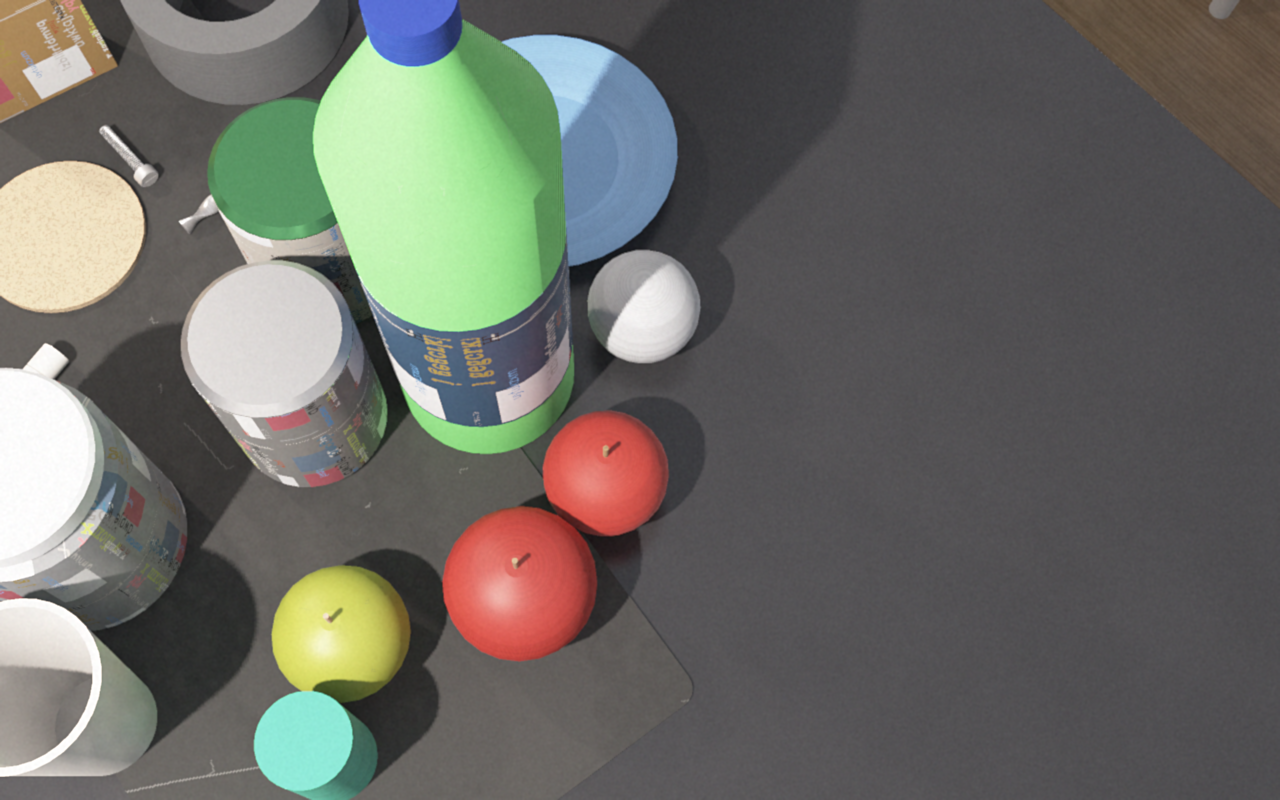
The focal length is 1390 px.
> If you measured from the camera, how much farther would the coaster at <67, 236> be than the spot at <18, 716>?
approx. 12 centimeters
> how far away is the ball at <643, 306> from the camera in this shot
approx. 67 centimeters
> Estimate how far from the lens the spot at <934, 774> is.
approx. 65 centimeters
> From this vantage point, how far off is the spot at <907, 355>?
approx. 73 centimeters
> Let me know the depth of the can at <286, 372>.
approx. 60 centimeters
